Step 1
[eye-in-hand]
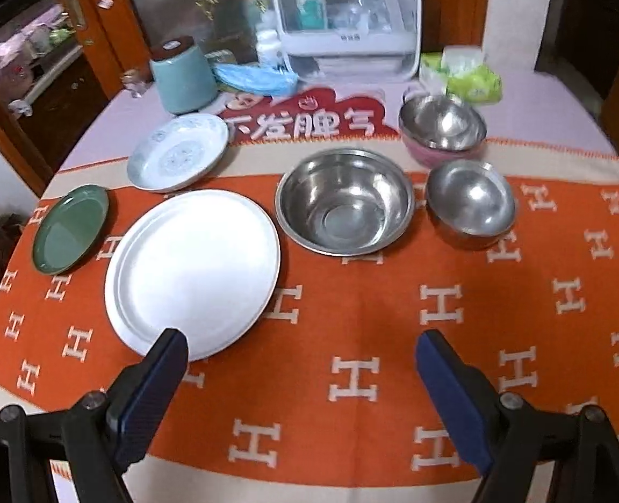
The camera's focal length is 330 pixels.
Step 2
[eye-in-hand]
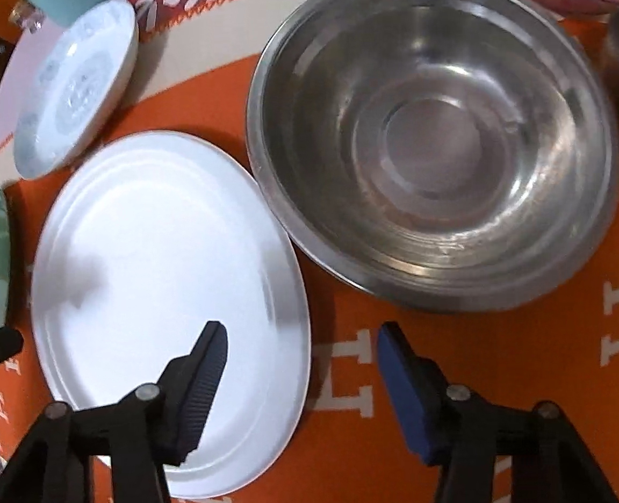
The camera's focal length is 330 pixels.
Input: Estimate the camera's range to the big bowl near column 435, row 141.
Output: 14.7 centimeters
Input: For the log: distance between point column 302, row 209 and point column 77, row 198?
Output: 17.9 centimeters
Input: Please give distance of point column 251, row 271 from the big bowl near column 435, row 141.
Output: 11.0 centimeters
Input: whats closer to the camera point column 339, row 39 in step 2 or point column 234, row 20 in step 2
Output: Point column 339, row 39 in step 2
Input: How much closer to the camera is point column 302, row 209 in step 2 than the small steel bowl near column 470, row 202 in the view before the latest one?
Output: 23.6 centimeters
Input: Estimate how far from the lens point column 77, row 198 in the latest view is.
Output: 18.7 centimeters
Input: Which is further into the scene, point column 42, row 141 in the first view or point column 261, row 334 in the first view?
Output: Point column 42, row 141 in the first view
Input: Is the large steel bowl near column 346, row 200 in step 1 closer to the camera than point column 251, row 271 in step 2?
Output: No
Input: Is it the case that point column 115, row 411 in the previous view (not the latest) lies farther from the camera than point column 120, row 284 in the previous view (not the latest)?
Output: No
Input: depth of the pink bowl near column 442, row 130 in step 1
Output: 41.0 centimeters
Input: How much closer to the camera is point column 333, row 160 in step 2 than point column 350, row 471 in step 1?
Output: 10.7 centimeters
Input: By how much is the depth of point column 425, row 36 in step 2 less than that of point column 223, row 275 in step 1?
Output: 24.1 centimeters
